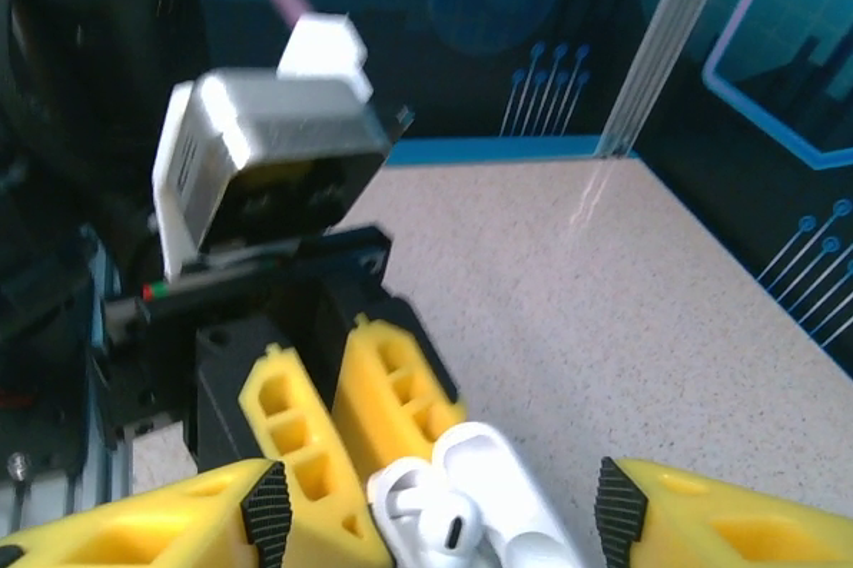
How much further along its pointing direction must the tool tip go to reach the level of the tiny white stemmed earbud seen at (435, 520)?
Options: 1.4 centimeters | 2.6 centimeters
2.6 centimeters
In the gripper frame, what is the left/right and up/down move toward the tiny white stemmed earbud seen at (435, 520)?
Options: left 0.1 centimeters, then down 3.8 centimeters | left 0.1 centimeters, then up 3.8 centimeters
left 0.1 centimeters, then down 3.8 centimeters
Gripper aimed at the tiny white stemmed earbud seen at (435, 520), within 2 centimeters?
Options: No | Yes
No
